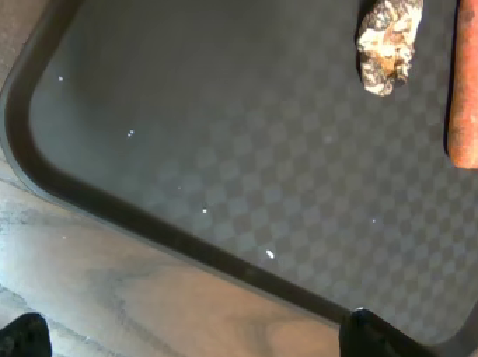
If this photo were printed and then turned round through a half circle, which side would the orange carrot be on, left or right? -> Left.
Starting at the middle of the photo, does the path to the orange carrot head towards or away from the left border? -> Away from.
